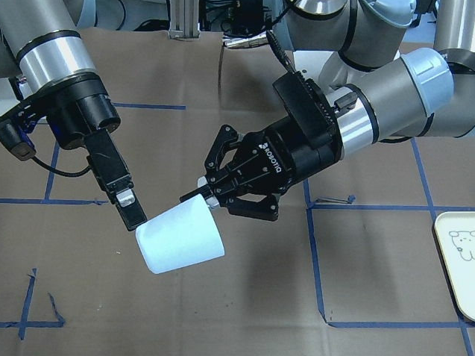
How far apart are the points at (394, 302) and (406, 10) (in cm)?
52.0
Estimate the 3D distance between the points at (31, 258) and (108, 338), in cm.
20.6
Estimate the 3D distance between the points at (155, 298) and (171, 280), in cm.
4.3
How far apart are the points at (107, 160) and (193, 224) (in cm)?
11.2
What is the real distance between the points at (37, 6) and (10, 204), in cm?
48.3
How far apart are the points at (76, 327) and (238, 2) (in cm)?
186.7
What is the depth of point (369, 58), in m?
1.006
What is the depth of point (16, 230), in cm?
92.7
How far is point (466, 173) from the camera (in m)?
1.041
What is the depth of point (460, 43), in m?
0.662
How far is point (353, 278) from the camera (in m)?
0.910
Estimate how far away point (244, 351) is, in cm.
83.3
